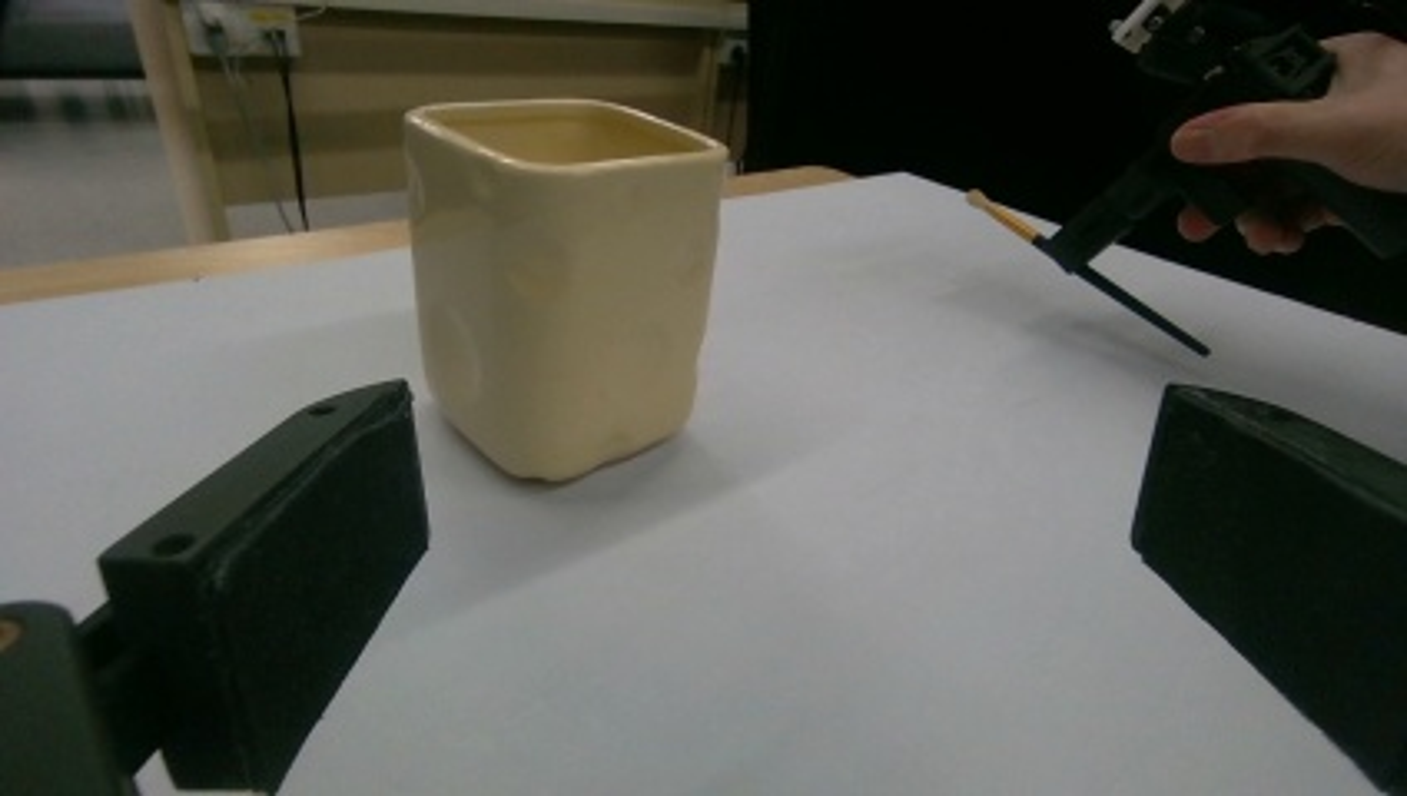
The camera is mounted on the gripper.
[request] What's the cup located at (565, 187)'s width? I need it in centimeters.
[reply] About 9.8 cm.
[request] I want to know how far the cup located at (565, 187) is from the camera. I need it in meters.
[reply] About 0.190 m.
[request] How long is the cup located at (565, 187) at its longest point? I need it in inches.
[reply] About 5.4 in.
